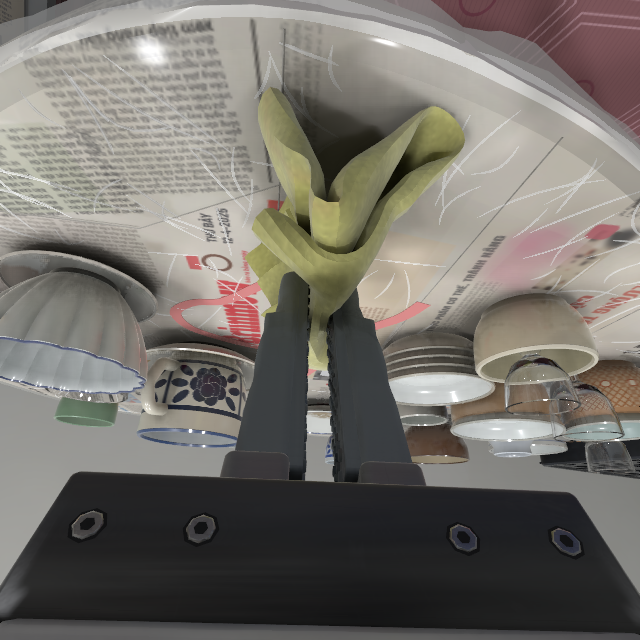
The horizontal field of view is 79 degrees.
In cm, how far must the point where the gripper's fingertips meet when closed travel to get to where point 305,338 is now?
5.3

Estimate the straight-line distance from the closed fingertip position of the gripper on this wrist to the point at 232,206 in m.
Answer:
0.07

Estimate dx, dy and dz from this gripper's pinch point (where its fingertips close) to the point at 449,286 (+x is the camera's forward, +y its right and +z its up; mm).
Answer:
(95, 89, 10)

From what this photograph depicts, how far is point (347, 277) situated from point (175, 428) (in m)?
0.27

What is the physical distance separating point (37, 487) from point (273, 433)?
1.27 metres

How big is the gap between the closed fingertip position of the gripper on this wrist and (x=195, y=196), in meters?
0.08

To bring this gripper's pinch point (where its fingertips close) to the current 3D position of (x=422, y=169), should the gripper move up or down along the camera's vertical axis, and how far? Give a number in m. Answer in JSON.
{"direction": "up", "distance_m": 0.040}

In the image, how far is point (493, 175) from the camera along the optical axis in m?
0.18

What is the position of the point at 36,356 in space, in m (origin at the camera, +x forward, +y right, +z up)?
(0.273, -0.199, -0.026)

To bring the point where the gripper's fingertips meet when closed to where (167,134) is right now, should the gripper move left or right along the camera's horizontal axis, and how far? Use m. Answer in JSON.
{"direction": "left", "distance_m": 0.063}

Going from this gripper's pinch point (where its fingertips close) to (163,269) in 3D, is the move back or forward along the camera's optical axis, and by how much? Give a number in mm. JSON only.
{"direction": "forward", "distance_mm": 89}

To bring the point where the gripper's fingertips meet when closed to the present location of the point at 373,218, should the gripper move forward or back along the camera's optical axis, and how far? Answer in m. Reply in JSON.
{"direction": "back", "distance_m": 0.047}

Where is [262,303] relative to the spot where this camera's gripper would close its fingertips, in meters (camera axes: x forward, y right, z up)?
(0.127, -0.043, 0.000)

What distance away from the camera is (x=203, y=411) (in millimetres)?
331

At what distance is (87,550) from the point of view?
0.05m

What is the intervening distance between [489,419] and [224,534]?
34.7cm

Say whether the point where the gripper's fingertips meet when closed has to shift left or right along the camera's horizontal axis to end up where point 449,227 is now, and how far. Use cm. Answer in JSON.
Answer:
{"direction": "right", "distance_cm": 7.1}

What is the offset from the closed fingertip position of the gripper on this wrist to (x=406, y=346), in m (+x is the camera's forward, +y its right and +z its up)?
(0.154, 0.073, -0.034)

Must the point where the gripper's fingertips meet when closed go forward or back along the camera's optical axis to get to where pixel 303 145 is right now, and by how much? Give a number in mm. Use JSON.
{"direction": "back", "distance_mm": 54}

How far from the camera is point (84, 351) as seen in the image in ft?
0.68
